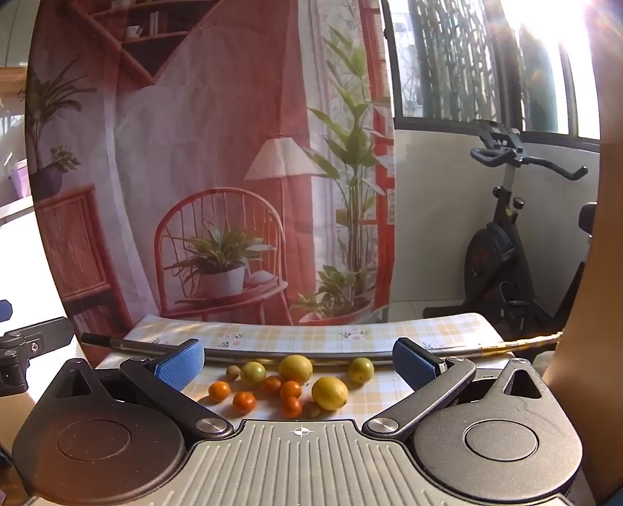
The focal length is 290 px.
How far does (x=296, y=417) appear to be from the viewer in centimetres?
43.2

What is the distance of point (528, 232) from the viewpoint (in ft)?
3.354

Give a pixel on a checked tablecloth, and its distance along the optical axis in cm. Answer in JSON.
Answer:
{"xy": [304, 335], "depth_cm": 65.8}

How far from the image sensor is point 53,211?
0.563 metres

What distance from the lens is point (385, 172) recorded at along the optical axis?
3.399ft

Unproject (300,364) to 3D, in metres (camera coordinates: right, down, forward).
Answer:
(0.003, 0.163, 0.492)

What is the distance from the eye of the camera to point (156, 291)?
797 mm

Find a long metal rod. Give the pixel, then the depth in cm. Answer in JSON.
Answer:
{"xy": [273, 355], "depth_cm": 55.0}

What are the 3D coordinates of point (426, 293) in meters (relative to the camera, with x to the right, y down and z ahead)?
(0.745, 0.127, 1.583)

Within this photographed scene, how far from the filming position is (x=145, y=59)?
54.7 cm

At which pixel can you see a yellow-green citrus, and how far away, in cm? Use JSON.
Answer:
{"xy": [253, 373], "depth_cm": 49.6}

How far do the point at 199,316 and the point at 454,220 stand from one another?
135.5cm

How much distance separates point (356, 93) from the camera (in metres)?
0.870

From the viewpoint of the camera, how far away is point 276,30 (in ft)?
2.197

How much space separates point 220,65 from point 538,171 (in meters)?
1.339

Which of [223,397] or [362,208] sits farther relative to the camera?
[362,208]

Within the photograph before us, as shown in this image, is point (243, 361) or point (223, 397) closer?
point (223, 397)

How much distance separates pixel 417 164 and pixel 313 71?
807 mm

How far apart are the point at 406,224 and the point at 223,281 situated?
3.349 feet

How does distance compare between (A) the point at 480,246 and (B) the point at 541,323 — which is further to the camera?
(A) the point at 480,246

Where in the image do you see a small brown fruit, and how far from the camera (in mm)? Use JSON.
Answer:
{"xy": [233, 373], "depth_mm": 521}
